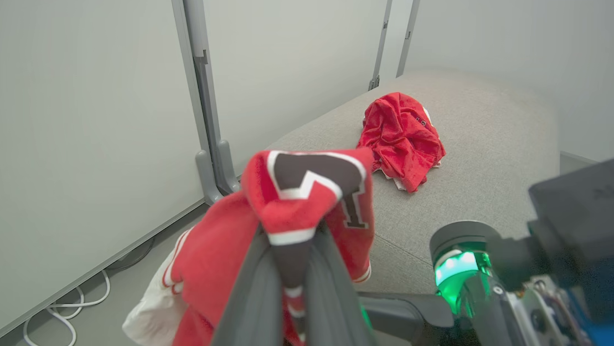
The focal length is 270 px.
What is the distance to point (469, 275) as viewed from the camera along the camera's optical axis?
0.135m

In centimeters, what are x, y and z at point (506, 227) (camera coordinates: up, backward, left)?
(-8.1, -39.9, -29.7)

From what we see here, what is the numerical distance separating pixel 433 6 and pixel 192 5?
44.72 inches

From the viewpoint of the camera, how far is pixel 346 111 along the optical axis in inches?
28.76

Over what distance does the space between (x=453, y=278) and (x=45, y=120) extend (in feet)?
2.114

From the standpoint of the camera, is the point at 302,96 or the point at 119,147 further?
the point at 302,96

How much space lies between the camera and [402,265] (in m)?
0.383

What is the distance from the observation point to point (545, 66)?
3.455ft

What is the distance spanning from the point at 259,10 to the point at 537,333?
2.787 feet

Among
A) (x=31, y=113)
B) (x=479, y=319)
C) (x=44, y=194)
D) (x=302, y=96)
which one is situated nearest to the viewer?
(x=479, y=319)

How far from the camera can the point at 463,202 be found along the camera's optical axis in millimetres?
431

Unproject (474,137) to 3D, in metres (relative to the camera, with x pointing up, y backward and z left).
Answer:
(0.077, -0.597, -0.370)

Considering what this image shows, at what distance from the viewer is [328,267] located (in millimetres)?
65

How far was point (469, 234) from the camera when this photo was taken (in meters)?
0.155

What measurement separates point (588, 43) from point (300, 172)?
141.9 cm

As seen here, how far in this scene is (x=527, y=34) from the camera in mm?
1041

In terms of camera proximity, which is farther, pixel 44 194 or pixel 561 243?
pixel 44 194

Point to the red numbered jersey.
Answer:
[211,259]
